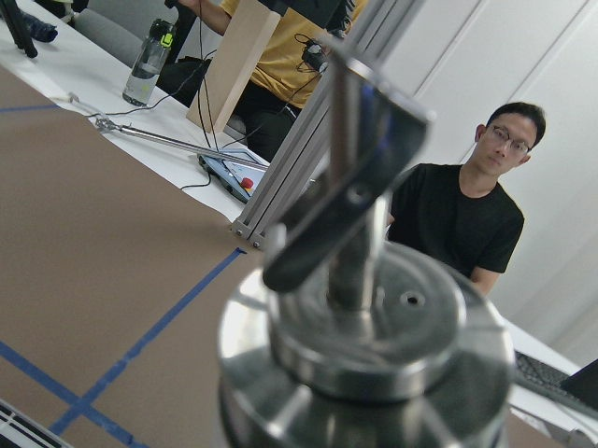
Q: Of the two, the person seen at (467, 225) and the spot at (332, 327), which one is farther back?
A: the person seen at (467, 225)
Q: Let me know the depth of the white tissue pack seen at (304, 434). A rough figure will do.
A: No white tissue pack in view, so I can't say.
